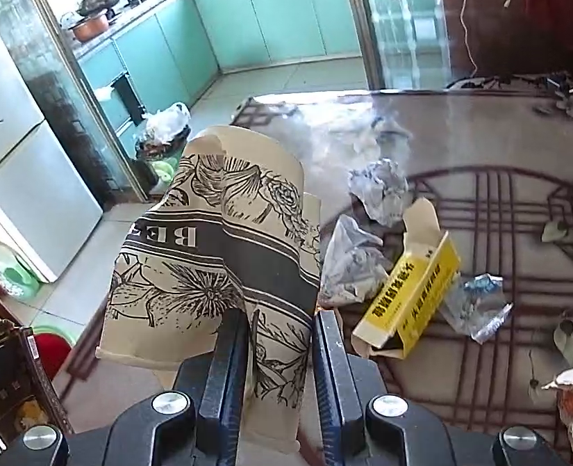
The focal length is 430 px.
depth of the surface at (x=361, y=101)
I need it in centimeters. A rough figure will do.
69 centimeters
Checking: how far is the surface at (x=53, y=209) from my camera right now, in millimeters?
1745 millimeters
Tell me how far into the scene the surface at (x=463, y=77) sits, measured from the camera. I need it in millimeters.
1093 millimeters
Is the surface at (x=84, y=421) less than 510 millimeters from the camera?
yes
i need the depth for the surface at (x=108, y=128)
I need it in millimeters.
1789 millimeters
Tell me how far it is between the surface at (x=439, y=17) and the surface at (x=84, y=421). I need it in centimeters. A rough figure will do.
119 centimeters
